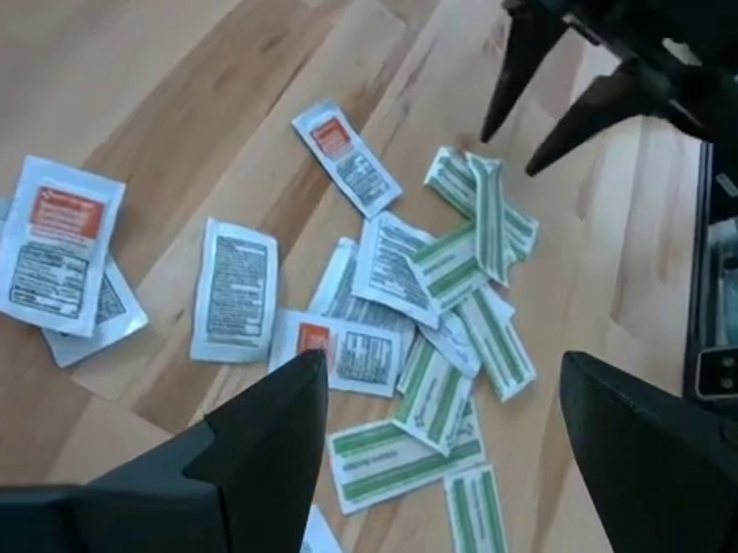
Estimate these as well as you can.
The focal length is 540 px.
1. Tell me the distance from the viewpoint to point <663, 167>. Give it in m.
That's 0.482 m.
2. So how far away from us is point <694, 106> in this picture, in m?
Maybe 0.272 m.
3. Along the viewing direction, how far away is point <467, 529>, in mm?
About 258 mm.
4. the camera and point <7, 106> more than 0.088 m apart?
Yep.
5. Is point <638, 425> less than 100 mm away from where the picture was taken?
Yep.
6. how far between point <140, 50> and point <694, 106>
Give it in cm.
I'd say 27.4 cm.
